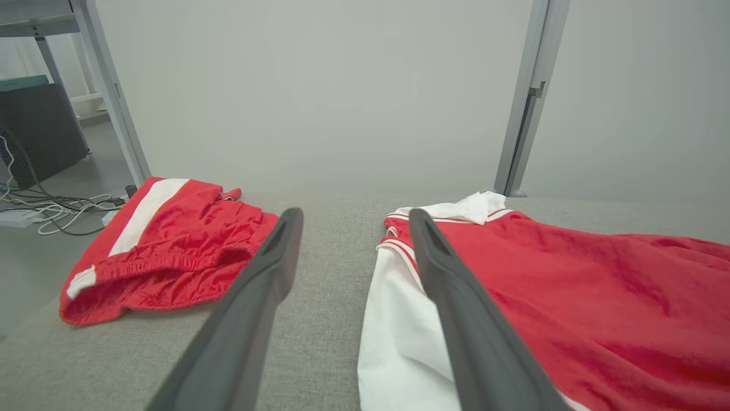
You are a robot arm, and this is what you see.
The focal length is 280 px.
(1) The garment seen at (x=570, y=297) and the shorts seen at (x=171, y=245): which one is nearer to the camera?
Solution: The garment
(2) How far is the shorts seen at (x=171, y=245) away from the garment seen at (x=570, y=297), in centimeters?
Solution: About 37.0 cm
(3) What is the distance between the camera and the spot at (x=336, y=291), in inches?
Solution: About 9.9 in
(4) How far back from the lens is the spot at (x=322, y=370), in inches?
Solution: About 7.5 in
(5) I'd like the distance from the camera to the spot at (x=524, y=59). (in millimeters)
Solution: About 567 mm
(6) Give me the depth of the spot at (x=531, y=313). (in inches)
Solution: About 7.6 in
